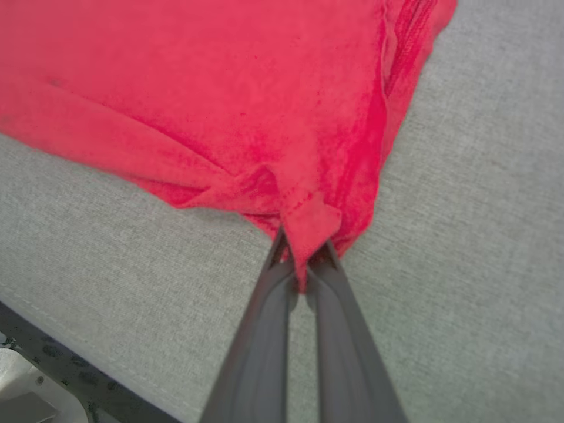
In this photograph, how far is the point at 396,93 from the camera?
0.137 meters

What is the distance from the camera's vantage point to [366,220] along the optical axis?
0.126 metres

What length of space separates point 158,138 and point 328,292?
115mm

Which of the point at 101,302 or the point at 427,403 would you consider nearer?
the point at 427,403

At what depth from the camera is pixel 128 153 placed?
141 mm

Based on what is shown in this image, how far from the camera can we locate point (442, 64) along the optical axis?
0.145 metres

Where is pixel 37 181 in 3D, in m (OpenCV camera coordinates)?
(-0.128, -0.016, 0.152)

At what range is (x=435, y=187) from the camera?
131 mm

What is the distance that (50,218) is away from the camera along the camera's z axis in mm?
150

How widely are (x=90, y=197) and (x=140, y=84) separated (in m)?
0.064

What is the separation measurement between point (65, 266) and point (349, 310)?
0.146 metres

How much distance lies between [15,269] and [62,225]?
34 mm

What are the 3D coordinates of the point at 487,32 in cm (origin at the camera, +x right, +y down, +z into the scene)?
(11.6, -10.1, 14.9)

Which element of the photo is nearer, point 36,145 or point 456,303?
point 456,303

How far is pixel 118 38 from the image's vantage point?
0.158 metres

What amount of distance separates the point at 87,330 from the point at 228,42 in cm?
16.0

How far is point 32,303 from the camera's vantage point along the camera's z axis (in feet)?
0.473

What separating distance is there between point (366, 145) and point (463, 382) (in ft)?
0.363

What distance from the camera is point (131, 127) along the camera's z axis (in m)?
0.144

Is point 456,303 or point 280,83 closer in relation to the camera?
point 456,303

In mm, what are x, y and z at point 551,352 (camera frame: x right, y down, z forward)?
(117, 62, 114)
